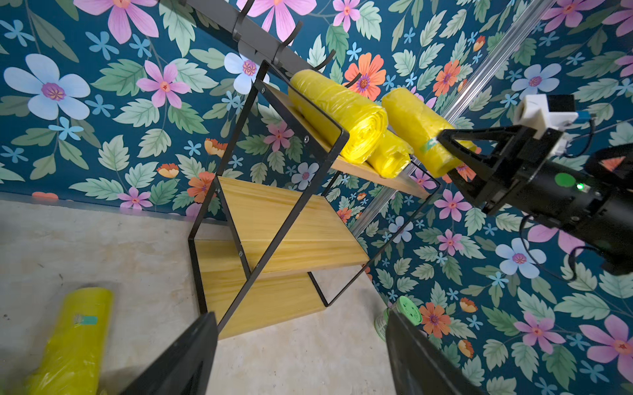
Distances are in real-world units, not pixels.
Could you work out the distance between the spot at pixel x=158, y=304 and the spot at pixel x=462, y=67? About 89.9 cm, straight-line.
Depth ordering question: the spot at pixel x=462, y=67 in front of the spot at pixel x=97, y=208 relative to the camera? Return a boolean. False
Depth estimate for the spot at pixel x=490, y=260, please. Roughly 60.1 cm from the viewpoint.
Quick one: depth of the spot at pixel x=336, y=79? It's about 50.0 cm away.
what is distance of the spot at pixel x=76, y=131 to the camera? Around 37.0 cm.
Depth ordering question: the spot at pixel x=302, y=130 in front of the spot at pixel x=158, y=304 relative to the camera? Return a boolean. True
